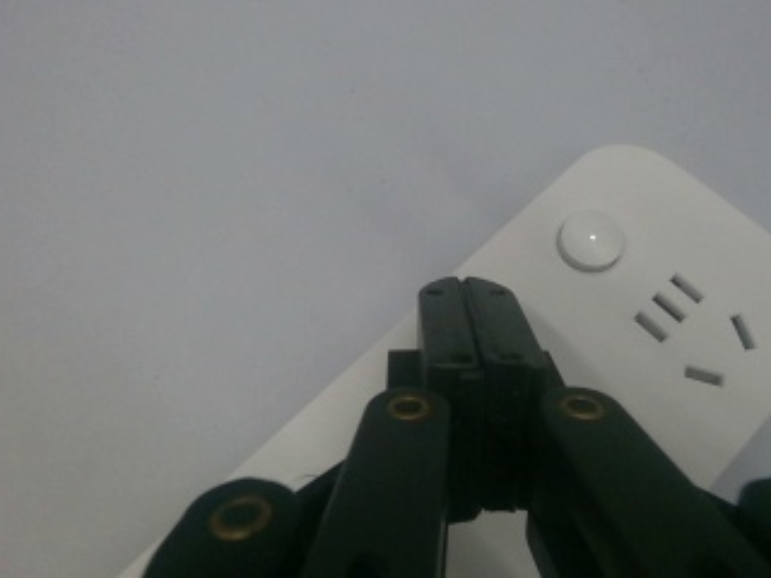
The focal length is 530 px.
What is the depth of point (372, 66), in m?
0.181
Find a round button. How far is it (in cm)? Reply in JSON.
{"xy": [591, 237], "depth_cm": 11.9}
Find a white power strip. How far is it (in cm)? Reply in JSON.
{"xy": [675, 307], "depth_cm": 11.4}
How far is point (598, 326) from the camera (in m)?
0.113
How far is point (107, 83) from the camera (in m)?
0.181
